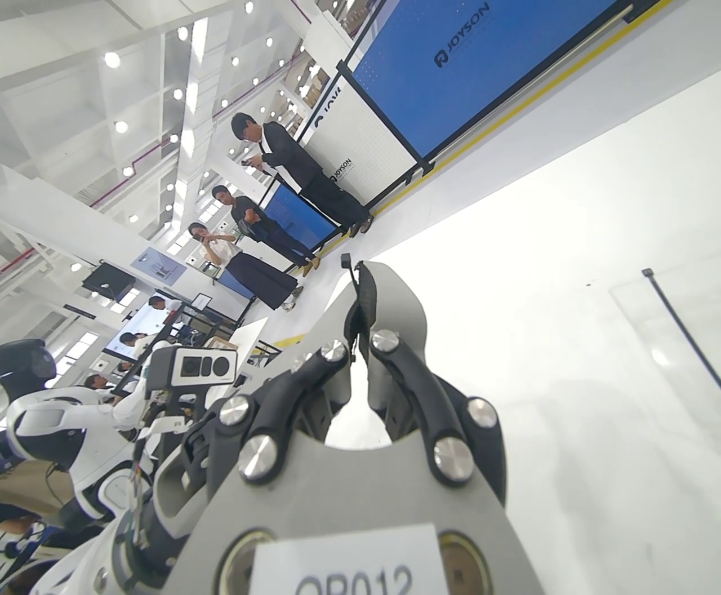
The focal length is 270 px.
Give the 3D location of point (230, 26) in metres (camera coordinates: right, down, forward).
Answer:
(-2.025, -3.865, 3.717)

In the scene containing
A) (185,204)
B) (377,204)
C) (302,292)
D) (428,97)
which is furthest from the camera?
(185,204)

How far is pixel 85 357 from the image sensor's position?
3.928 meters

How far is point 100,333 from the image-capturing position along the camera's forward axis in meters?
4.030

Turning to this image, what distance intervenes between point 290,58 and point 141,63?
87.21 inches

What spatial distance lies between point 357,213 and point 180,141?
3.980 metres

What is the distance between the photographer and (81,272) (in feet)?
12.930

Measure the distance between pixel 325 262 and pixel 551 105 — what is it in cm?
248.5

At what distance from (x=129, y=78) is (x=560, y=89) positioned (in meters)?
5.331

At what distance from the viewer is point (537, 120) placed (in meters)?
1.532

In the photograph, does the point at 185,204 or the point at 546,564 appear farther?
the point at 185,204

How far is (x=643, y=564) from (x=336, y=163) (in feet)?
9.544

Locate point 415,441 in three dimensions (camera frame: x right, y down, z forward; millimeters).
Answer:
(12, 39, 63)

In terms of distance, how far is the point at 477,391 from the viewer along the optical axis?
0.843 ft

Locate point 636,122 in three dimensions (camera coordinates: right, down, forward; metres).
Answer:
(0.309, -0.187, 0.290)

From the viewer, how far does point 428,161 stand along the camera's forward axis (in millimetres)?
2350

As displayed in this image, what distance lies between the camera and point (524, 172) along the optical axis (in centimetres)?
138.5

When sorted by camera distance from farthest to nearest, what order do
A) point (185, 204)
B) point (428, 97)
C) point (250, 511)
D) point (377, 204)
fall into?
point (185, 204) > point (377, 204) > point (428, 97) > point (250, 511)

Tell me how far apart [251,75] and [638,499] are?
19.751 ft

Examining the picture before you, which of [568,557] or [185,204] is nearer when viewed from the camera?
[568,557]

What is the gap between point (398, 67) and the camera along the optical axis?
73.76 inches

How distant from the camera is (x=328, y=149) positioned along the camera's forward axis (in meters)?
2.534

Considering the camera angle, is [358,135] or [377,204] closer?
[358,135]
